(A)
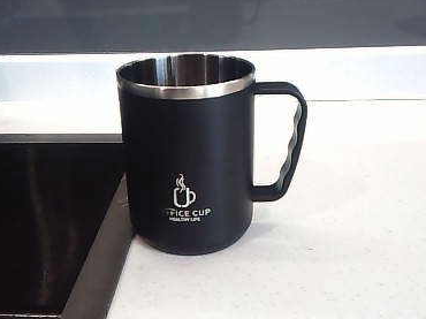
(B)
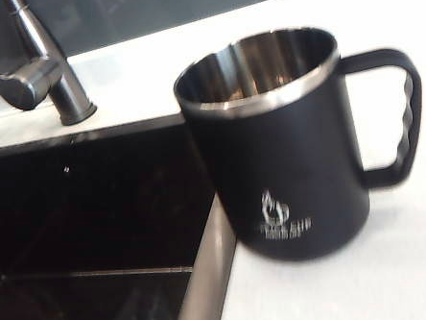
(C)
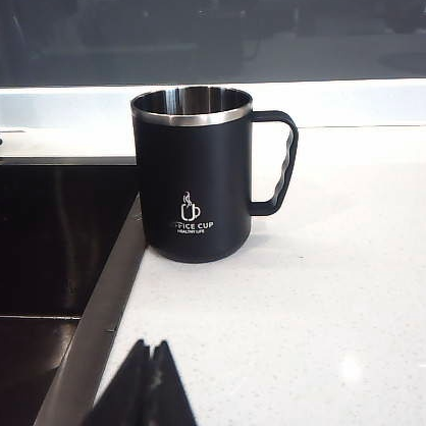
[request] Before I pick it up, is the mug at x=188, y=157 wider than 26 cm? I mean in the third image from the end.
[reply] No
